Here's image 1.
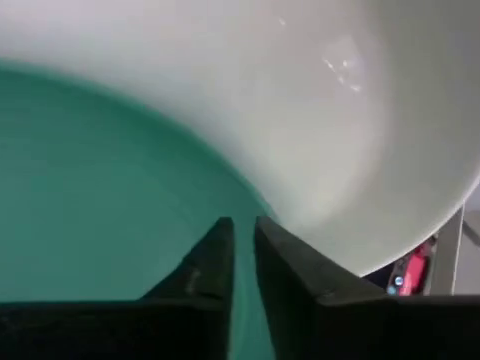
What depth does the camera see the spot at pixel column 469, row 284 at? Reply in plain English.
From where the picture was taken, the spot at pixel column 469, row 284 is about 1918 millimetres away.
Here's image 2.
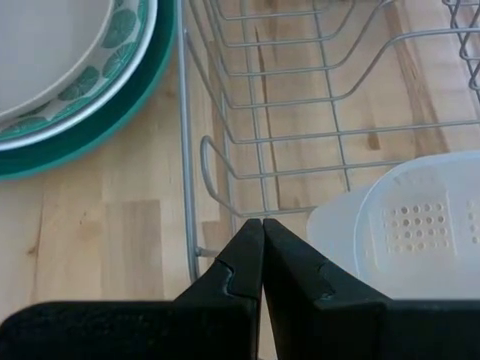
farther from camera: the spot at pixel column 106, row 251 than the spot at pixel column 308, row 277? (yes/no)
Yes.
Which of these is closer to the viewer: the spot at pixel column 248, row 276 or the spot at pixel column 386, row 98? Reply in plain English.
Between the spot at pixel column 248, row 276 and the spot at pixel column 386, row 98, the one that comes first in depth is the spot at pixel column 248, row 276.
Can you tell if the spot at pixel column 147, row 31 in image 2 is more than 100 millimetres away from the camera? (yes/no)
Yes.
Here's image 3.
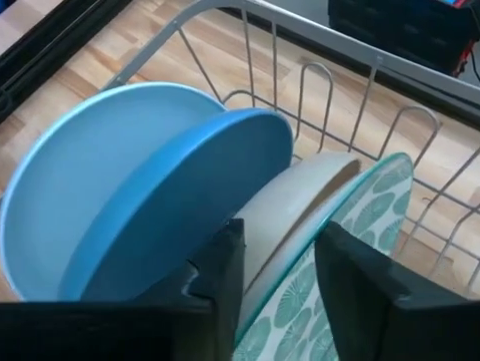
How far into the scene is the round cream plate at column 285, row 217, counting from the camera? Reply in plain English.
The estimated depth of the round cream plate at column 285, row 217 from the camera is 99 millimetres.
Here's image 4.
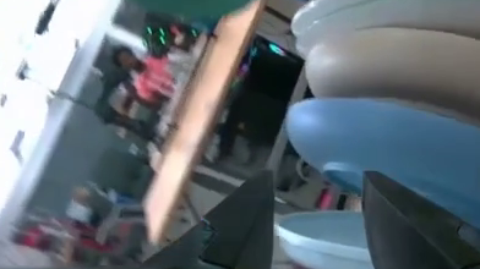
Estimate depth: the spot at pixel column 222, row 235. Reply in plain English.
The camera is separated from the spot at pixel column 222, row 235 by 70 millimetres.
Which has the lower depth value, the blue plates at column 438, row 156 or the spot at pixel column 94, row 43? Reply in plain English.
Of the blue plates at column 438, row 156 and the spot at pixel column 94, row 43, nearest the camera position is the blue plates at column 438, row 156.
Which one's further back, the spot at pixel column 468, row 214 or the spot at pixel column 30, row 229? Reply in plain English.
Of the spot at pixel column 468, row 214 and the spot at pixel column 30, row 229, the one with the larger depth is the spot at pixel column 30, row 229.
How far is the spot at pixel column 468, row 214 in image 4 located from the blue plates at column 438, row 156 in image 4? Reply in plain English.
The distance of the spot at pixel column 468, row 214 in image 4 from the blue plates at column 438, row 156 in image 4 is about 61 millimetres.
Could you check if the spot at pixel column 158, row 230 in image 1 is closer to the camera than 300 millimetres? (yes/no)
Yes.
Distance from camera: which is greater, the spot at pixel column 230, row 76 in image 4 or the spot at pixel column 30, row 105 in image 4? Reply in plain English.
Between the spot at pixel column 230, row 76 in image 4 and the spot at pixel column 30, row 105 in image 4, the object deeper in the scene is the spot at pixel column 30, row 105 in image 4.
